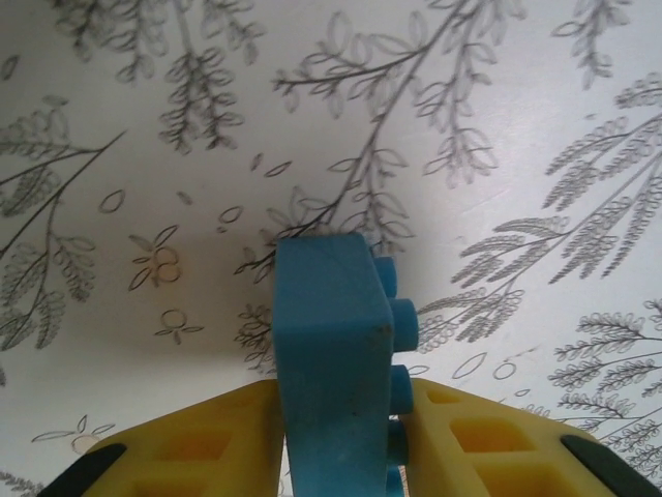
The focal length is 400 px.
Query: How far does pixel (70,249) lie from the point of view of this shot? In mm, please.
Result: 85 millimeters.
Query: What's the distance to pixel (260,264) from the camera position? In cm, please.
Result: 9.1 centimeters.
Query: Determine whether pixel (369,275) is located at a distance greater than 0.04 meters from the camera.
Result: Yes.
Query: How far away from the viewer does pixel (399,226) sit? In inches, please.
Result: 3.5 inches.
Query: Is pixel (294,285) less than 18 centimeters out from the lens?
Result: Yes.
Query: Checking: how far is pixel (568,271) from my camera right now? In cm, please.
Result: 10.0 centimeters.
